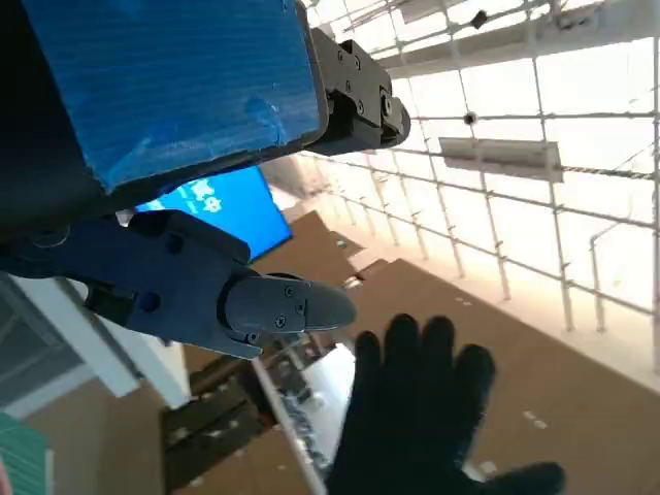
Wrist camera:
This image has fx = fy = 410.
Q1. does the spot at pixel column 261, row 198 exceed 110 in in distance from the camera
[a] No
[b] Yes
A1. [a] No

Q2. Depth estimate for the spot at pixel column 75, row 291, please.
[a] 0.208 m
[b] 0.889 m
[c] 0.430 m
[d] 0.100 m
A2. [b] 0.889 m

